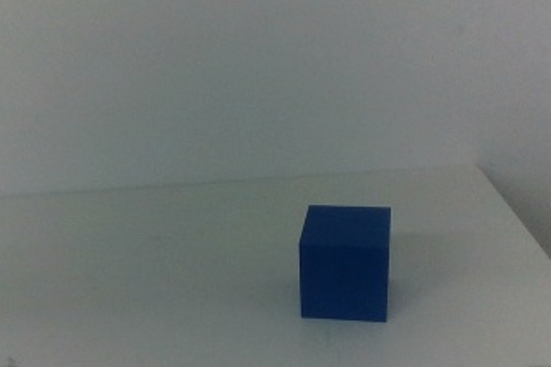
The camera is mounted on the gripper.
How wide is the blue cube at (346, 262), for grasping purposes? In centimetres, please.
Probably around 5.0 centimetres.

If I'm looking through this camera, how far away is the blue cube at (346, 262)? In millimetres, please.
It's roughly 441 millimetres from the lens.

